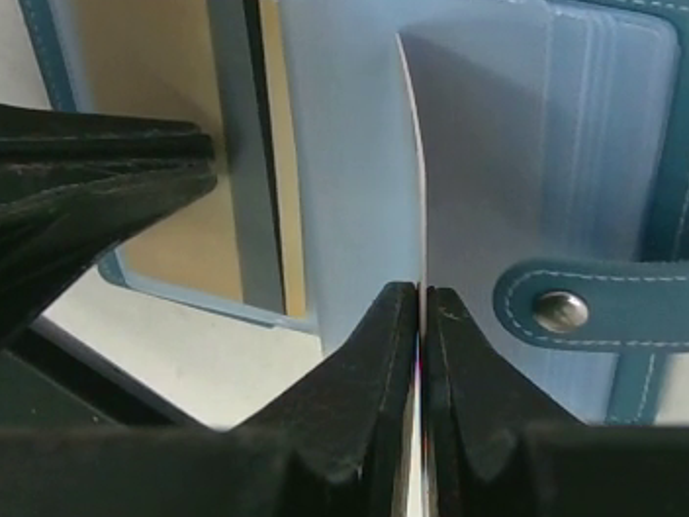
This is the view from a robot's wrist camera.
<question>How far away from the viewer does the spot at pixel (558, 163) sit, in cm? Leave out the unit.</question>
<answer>14.7</answer>
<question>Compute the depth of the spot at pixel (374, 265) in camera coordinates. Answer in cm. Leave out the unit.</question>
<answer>18.7</answer>
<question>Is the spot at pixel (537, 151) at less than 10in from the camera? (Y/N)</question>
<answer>Y</answer>
